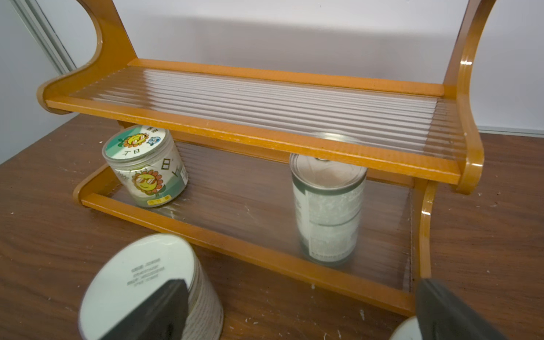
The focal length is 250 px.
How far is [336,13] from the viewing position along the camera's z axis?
410 millimetres

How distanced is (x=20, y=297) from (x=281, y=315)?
12.60 inches

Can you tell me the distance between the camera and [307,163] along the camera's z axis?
0.778 feet

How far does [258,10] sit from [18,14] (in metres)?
0.572

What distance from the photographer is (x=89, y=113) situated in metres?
0.313

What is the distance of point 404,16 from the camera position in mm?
380

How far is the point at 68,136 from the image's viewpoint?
59.8 cm

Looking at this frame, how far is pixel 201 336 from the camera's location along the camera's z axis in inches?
9.18

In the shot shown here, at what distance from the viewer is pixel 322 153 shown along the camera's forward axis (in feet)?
0.676

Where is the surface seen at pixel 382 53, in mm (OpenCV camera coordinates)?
(203, -199, 424)

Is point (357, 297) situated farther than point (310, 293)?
No

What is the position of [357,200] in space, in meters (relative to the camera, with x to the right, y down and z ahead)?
(0.084, 0.027, 0.234)

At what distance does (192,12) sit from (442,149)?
50.8cm

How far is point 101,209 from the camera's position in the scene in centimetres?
39.0

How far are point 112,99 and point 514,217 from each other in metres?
0.558

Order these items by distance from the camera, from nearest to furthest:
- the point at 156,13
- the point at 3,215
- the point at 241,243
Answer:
the point at 241,243 → the point at 3,215 → the point at 156,13

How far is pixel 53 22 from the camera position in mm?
620

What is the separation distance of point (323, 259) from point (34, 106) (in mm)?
775

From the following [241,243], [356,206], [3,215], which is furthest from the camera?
[3,215]

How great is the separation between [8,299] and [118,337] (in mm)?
392

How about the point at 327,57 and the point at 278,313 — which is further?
the point at 327,57

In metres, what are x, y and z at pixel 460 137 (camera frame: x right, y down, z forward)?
(0.151, -0.024, 0.184)

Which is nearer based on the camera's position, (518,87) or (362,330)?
(362,330)
